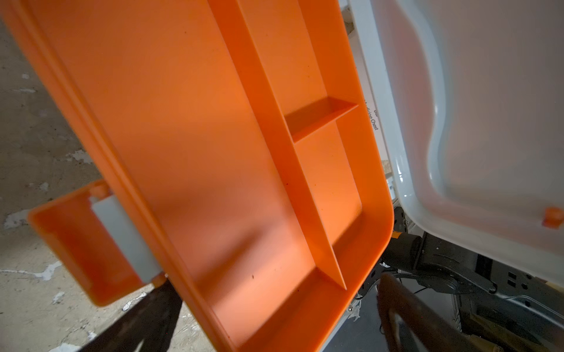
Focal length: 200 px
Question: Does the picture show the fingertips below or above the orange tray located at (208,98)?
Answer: Below.

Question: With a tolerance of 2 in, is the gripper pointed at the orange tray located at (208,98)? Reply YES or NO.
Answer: NO.

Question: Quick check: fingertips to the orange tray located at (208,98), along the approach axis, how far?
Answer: 4 cm.

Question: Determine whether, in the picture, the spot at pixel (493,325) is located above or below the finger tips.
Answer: Below.

